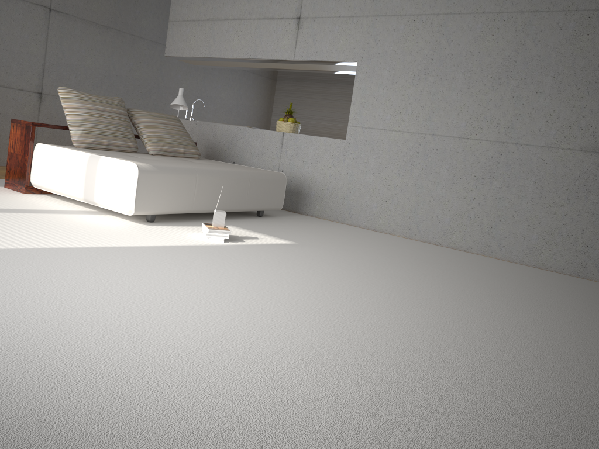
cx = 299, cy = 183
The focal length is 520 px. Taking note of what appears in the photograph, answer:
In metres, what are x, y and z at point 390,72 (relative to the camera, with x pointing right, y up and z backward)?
(1.05, 1.29, -5.99)

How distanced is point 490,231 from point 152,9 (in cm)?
671

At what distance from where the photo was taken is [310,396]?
1.76 m

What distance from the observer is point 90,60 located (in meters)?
8.09

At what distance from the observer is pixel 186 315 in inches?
93.2

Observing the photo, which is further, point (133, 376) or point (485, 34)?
point (485, 34)

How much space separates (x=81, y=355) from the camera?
72.0 inches

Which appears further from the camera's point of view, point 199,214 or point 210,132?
point 210,132

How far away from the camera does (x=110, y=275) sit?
2.83 m

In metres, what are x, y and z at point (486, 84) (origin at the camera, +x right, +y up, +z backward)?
(1.95, 1.03, -5.38)

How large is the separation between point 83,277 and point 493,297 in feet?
8.64

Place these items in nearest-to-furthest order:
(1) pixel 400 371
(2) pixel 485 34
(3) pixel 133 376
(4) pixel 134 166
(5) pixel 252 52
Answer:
1. (3) pixel 133 376
2. (1) pixel 400 371
3. (4) pixel 134 166
4. (2) pixel 485 34
5. (5) pixel 252 52

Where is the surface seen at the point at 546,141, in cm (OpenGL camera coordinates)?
(241, 41, -506)

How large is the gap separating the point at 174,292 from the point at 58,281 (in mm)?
572

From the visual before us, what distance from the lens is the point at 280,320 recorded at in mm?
2486

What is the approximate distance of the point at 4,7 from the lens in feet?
22.8

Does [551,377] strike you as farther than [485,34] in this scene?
No

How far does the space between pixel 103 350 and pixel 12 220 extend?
96.5 inches

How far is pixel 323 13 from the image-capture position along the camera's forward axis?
6.52m

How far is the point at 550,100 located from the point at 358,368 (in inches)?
158

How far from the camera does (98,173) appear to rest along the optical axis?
4.50 meters

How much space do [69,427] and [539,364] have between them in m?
2.00

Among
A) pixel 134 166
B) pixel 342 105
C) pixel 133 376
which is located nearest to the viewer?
pixel 133 376
